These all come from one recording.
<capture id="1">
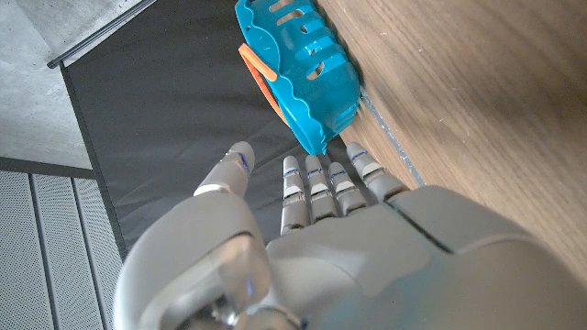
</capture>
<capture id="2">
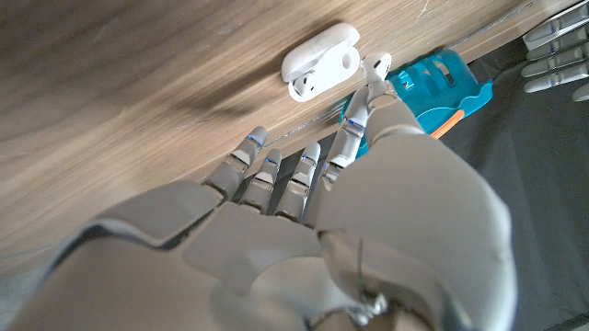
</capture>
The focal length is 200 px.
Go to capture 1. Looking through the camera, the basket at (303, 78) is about 24.0 cm away.
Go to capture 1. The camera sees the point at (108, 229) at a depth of 133.0 cm.
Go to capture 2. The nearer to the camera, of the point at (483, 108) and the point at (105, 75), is the point at (105, 75).
